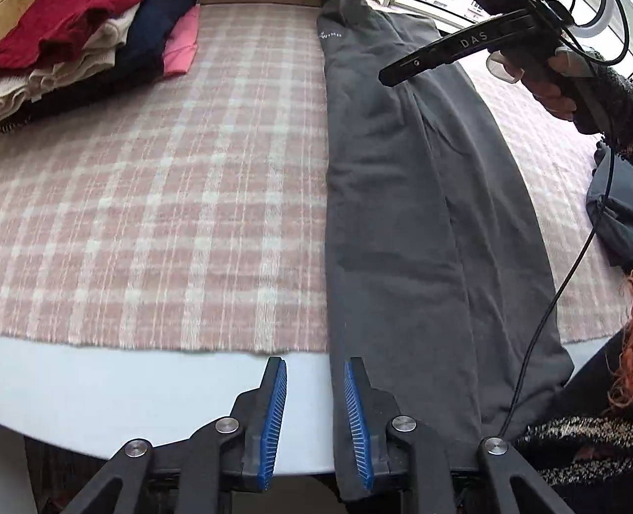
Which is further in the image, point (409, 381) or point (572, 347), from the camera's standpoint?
point (572, 347)

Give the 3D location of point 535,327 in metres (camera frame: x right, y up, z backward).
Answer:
(0.190, -0.056, -0.209)

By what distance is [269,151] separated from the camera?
0.237 metres

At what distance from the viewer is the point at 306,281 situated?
0.650 ft

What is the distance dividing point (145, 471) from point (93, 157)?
0.871 ft

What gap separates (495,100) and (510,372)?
0.403 m

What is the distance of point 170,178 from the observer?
0.212m

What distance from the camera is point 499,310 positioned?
8.07 inches

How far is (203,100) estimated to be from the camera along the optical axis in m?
0.253

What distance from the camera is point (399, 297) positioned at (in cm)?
19.8

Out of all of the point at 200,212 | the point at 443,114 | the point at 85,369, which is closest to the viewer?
the point at 85,369

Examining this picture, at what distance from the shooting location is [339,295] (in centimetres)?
19.2

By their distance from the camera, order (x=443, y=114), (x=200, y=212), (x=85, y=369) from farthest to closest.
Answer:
(x=443, y=114)
(x=200, y=212)
(x=85, y=369)

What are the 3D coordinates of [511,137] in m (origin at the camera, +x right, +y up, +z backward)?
(0.265, 0.171, -0.334)

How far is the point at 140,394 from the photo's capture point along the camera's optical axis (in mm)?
150

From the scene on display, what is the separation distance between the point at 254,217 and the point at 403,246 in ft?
0.352

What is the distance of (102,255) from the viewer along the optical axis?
0.588 ft

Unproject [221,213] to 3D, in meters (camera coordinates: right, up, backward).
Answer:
(-0.067, 0.032, -0.208)

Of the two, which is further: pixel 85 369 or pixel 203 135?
pixel 203 135

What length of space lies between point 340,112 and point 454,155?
4.54 inches

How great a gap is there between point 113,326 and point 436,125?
1.077 ft

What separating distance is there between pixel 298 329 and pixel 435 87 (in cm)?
30.5
